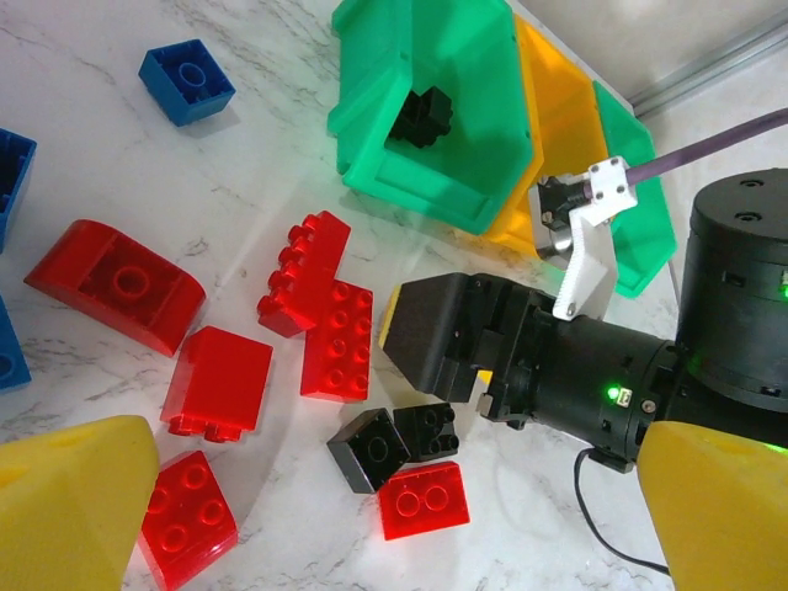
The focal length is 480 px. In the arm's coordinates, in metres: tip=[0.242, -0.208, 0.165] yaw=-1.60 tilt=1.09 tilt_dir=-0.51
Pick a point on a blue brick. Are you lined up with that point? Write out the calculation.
Blue brick: at (190, 86)
Where the gripper would land, going straight down: (173, 461)
Gap right in the picture ≈ -0.024 m (as if seen from straight overhead; perspective puts the point's pixel right of the landing spot)
Gap up in the picture ≈ 0.175 m
Picture right, in the arm's axes = (cos(yaw), sin(yaw)) = (cos(-1.60), sin(-1.60)) = (-0.029, -1.000)
Picture up, in the arm's axes = (-sin(yaw), cos(yaw)) = (1.000, -0.029)
Move = gap right × picture right + gap up × picture up = -0.024 × (-0.029, -1.000) + 0.175 × (1.000, -0.029) = (0.176, 0.019) m
Target = tip + move = (0.242, -0.208) + (0.176, 0.019) = (0.418, -0.189) m
Distance to move = √(0.176² + 0.019²) = 0.177 m
Lined up (within 0.02 m)? 0.177 ≥ 0.02, so no
